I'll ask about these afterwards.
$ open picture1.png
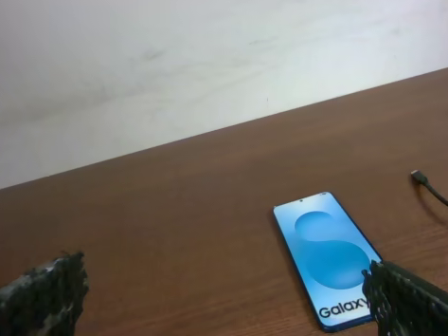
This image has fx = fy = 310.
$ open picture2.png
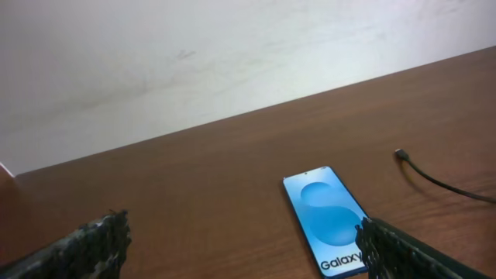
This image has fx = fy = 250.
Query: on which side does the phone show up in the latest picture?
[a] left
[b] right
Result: [b] right
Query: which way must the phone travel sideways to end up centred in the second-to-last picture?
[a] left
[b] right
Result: [a] left
